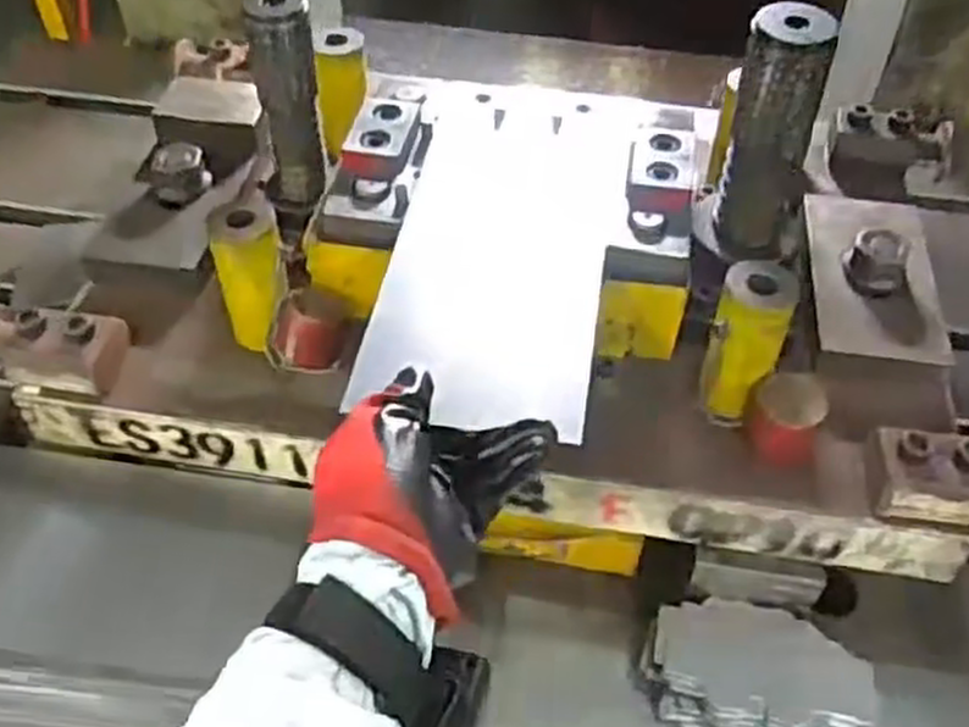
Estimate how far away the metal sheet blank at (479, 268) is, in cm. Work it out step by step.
Edges: (501, 132), (455, 426)
True size ≈ 17.3 cm
Size in the image = sqrt((501 - 455)^2 + (426 - 132)^2) = 298 px
Focal length ≈ 960 px
Depth = focal length * true size / size in the image = 960 * 17.3 / 298 = 55.7 cm
